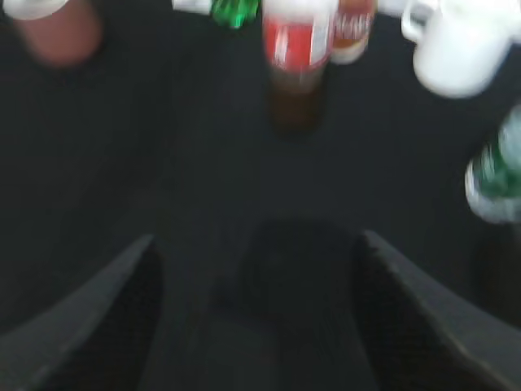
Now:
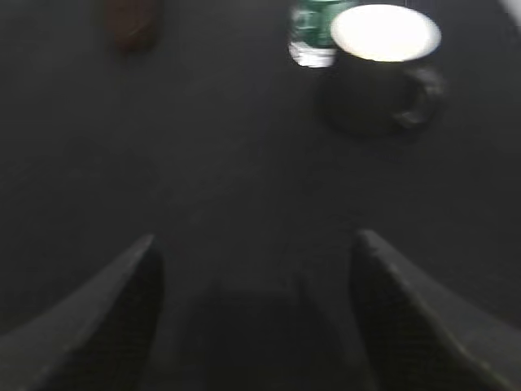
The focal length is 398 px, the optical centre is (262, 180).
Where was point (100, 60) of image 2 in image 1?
[269, 134]
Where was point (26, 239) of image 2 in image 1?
[169, 323]
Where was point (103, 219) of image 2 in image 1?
[235, 330]
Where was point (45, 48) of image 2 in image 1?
[223, 100]
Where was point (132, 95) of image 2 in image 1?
[289, 190]
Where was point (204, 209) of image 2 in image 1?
[327, 363]
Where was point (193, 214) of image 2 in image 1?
[315, 363]
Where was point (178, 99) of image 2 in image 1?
[332, 212]
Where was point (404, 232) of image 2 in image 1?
out of view
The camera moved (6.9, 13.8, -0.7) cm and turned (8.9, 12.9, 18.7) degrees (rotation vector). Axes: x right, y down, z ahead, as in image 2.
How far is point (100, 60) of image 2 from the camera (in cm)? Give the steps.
Match in image 1: (269, 134)
Lens distortion: small
Without the rotation = (269, 134) rotated by (-8.9, -12.9, -18.7) degrees = (174, 210)
Parallax in y = 210 - 60 = 150 px
Pixels from centre = 210 - 180 = 30 px
Depth = (focal length × move down - pixels from centre × move ahead) / parallax = (398 × 13.8 - 30 × (-0.7)) / 150 = (5492.4 - (-21)) / 150 = 5513.4 / 150 = 36.8 cm
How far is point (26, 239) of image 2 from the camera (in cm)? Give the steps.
Match in image 1: (169, 323)
Lens distortion: small
Without the rotation = (169, 323) rotated by (-8.9, -12.9, -18.7) degrees = (129, 453)
Parallax in y = 453 - 239 = 214 px
Pixels from centre = 453 - 180 = 273 px
Depth = (focal length × move down - pixels from centre × move ahead) / parallax = (398 × 13.8 - 273 × (-0.7)) / 214 = (5492.4 - (-191.1)) / 214 = 5683.5 / 214 = 26.6 cm
